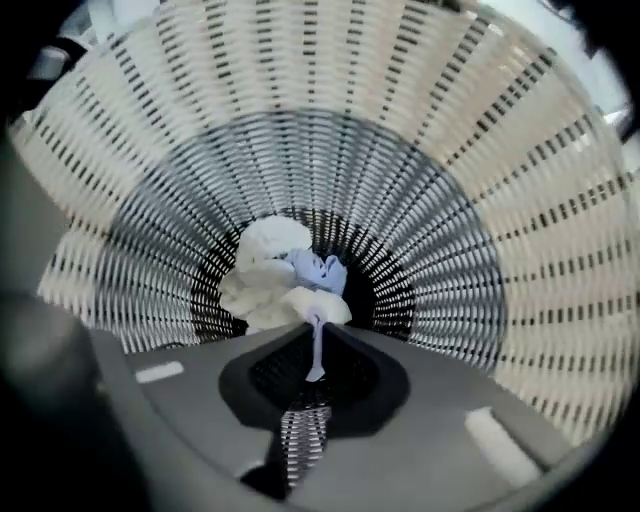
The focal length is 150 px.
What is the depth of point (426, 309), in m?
0.178
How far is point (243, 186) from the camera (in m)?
0.189
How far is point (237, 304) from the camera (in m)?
0.241
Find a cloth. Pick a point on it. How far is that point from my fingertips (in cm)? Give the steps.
Where the fingertips would meet: at (310, 321), depth ≈ 10.7 cm
Cloth: at (316, 274), depth ≈ 23.8 cm
Forward = object depth - fingertip depth = 23.8 - 10.7 = 13.1 cm
Right of the fingertips ≈ 0.1 cm
Down from the fingertips ≈ -1.4 cm
Distance = sqrt(forward^2 + right^2 + down^2) = sqrt(13.1^2 + 0.1^2 + (-1.4)^2) = 13.2 cm
